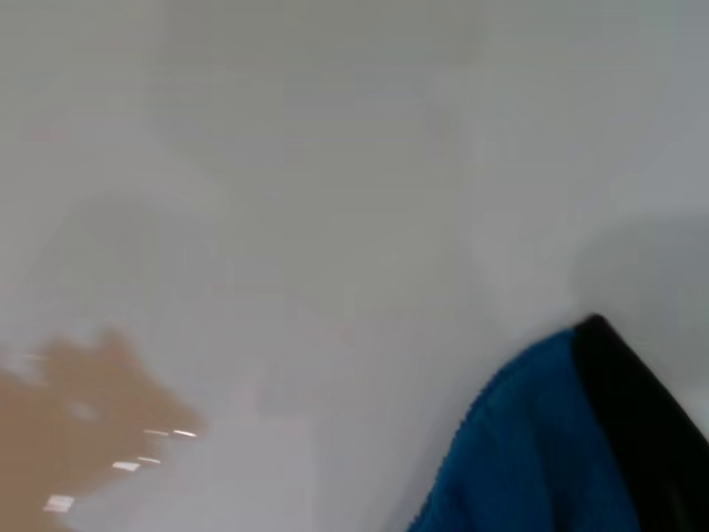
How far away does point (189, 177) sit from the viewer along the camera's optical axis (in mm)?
261

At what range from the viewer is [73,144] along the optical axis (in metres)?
0.264

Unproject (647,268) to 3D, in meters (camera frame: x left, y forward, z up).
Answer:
(-0.104, 0.246, 0.000)

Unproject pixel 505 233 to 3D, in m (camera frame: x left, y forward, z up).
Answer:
(-0.054, 0.252, 0.013)

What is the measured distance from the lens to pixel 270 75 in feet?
0.876

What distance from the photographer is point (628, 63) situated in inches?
10.24

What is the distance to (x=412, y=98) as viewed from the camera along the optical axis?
0.263 meters

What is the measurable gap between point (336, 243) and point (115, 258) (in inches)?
3.33

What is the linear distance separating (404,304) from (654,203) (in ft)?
0.325

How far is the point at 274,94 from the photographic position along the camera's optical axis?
0.266m

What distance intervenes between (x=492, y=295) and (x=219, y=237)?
0.346 feet

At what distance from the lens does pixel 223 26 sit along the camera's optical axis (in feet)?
0.889

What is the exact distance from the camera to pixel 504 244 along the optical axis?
25.1 centimetres

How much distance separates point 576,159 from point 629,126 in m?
0.023

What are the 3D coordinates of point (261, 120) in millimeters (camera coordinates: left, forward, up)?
(39, 264, 58)

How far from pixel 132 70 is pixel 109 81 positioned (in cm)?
1.0

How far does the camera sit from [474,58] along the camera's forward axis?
10.40 inches

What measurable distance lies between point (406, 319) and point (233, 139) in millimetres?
98
